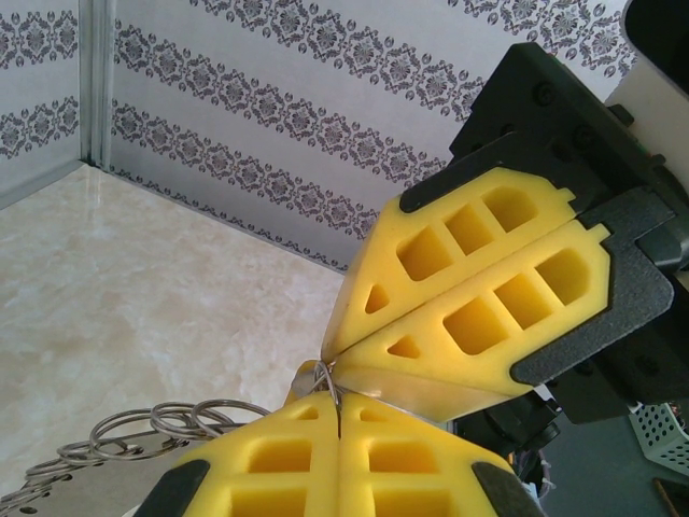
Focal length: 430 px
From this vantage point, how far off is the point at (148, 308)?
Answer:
Around 0.562 m.
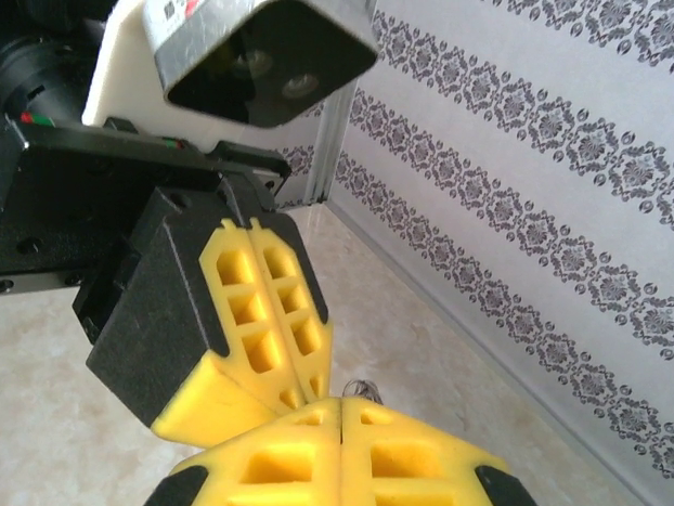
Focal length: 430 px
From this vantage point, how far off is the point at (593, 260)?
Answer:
Around 0.551 m.
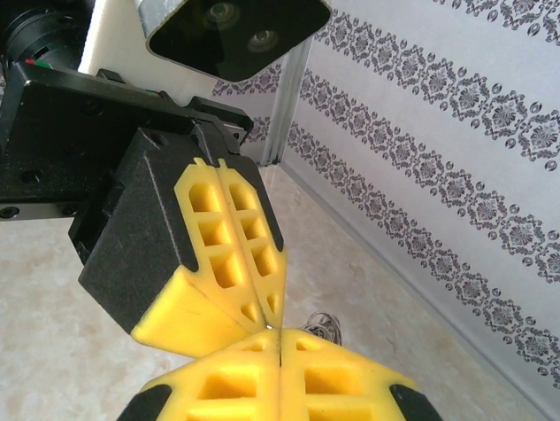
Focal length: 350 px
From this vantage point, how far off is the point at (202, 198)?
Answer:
Around 0.114 m.
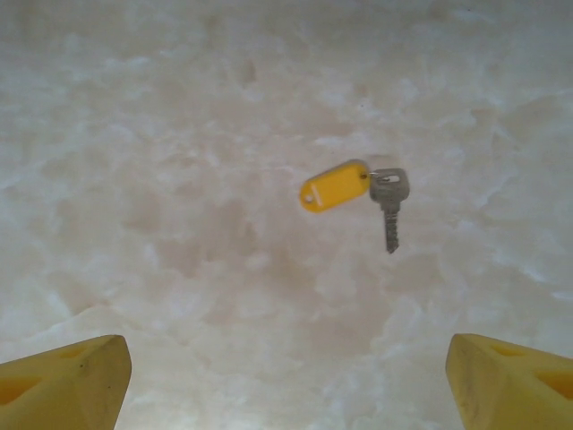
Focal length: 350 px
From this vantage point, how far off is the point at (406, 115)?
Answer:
Around 0.231 m.
